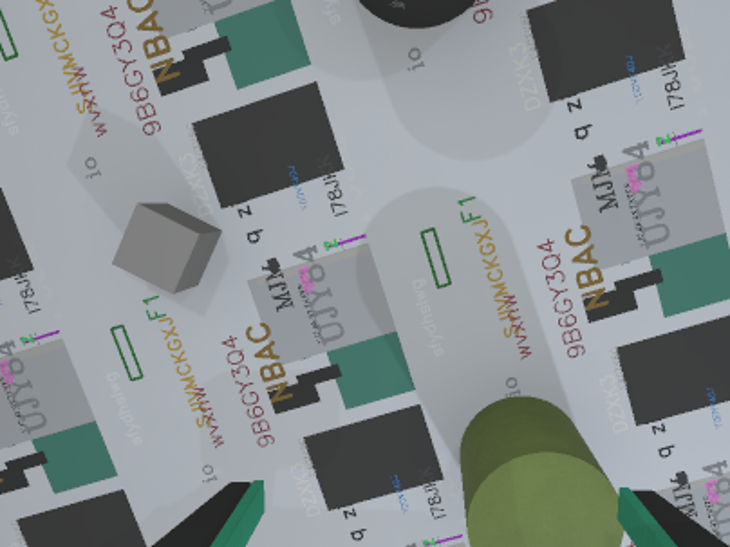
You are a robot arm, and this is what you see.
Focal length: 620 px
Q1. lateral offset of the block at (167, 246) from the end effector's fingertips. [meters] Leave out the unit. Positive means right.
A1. -0.109

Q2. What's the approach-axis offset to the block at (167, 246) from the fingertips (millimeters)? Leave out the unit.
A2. 140

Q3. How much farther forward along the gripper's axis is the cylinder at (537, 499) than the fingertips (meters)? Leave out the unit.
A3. 0.102

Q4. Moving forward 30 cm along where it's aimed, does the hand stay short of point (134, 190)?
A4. no

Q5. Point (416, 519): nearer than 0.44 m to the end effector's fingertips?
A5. yes

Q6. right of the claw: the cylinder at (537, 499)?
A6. yes

